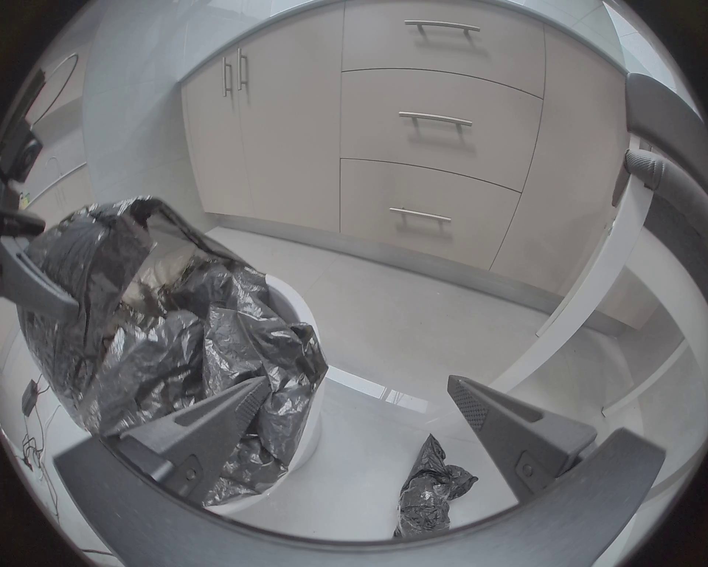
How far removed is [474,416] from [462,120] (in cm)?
46.5

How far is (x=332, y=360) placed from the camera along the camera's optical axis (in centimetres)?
38.8

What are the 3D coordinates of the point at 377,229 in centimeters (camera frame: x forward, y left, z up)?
(53.3, -6.6, 15.8)

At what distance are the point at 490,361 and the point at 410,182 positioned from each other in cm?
47.4

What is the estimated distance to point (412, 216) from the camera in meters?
0.468

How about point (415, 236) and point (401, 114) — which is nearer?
point (401, 114)

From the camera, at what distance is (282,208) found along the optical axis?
0.613m

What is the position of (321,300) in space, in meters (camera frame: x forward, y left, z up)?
(0.521, 0.090, -0.045)

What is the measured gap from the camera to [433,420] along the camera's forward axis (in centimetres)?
29.2

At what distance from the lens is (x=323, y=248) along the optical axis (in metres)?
0.729

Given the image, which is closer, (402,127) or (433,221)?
(402,127)

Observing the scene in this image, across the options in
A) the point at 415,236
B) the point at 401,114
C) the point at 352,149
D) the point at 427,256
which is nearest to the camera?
the point at 401,114

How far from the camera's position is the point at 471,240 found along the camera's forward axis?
1.452ft

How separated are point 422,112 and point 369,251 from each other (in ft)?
1.446

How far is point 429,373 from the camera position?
368 mm

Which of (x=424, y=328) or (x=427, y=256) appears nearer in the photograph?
(x=424, y=328)

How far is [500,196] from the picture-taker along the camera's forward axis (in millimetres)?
349

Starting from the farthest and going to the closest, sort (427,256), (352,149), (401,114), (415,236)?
(427,256), (415,236), (352,149), (401,114)

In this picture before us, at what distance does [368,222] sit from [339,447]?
1.734ft

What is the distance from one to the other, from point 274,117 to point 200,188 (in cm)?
59.1

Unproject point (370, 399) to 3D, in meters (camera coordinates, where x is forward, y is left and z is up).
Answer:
(0.326, -0.031, -0.216)

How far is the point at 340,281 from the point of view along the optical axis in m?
0.586

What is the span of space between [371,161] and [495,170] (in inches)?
11.47
